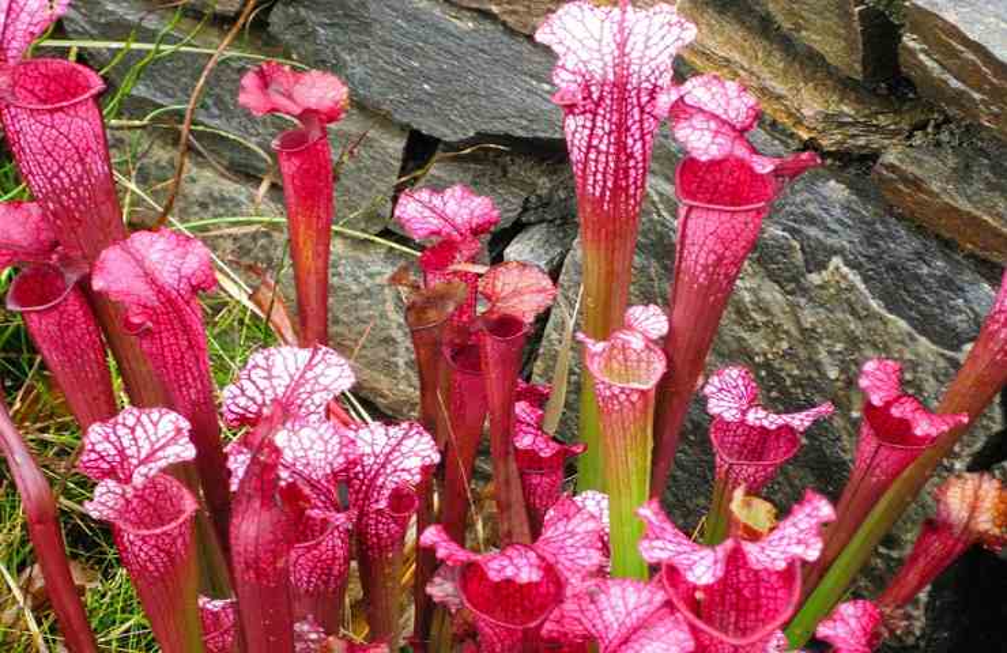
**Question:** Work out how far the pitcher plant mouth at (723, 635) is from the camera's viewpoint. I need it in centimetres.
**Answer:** Depth: 107.7 centimetres.

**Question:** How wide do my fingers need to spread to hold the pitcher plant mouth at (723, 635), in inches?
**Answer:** 2.8 inches

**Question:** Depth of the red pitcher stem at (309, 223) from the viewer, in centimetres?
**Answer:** 129.5 centimetres, roughly.

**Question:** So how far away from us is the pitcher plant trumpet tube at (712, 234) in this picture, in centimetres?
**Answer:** Depth: 119.7 centimetres.

